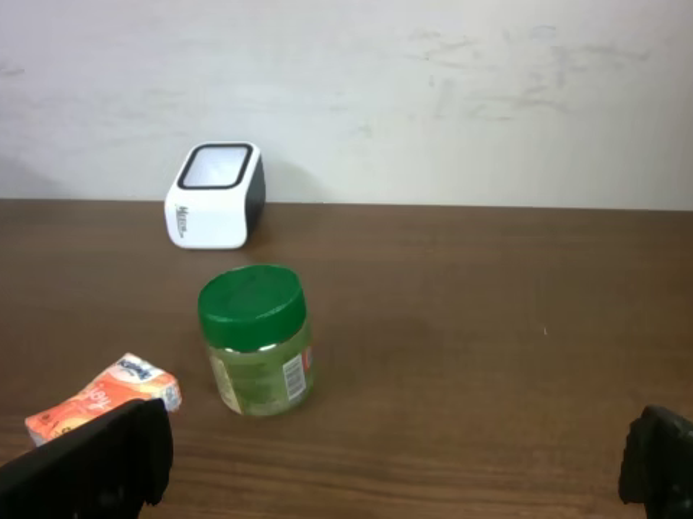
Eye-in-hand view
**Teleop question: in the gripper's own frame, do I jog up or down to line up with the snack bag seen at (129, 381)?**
It's down.

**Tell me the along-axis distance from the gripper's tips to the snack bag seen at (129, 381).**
Still 17.0 cm.

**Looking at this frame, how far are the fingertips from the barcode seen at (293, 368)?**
22.1 cm away.

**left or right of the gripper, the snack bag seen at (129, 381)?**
Confirmed: left.

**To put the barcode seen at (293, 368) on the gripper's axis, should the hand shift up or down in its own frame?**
It's down in the gripper's frame.

